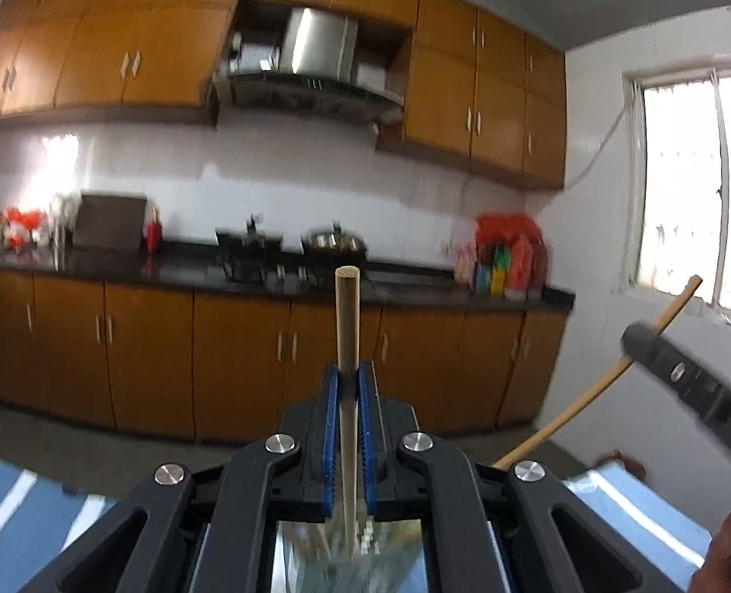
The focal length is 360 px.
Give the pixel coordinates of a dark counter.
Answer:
(397, 286)

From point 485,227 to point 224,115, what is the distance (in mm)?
1652

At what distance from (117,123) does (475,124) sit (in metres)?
1.931

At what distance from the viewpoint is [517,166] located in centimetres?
180.0

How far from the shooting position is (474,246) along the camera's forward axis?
2.143m

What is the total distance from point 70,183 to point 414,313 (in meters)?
1.964

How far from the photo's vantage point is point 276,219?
72.09 inches

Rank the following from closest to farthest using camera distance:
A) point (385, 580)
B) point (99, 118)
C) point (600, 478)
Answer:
point (385, 580) → point (600, 478) → point (99, 118)

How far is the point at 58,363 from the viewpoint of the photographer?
1.102 meters

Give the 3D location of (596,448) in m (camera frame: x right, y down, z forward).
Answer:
(1.282, 0.849, 1.558)

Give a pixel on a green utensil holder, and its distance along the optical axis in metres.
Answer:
(350, 574), 0.275 metres

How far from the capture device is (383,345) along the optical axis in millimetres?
1537

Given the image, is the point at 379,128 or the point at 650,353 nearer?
the point at 650,353

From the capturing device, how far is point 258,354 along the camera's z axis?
4.518 feet

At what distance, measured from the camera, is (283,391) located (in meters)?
1.446

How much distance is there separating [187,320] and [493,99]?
1.864 meters

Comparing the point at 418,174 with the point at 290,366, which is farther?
the point at 418,174

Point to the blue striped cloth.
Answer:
(13, 521)

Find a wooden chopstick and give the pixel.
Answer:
(347,312)

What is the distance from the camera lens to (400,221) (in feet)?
6.726

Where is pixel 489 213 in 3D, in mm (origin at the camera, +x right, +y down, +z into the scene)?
(822, -542, 2225)
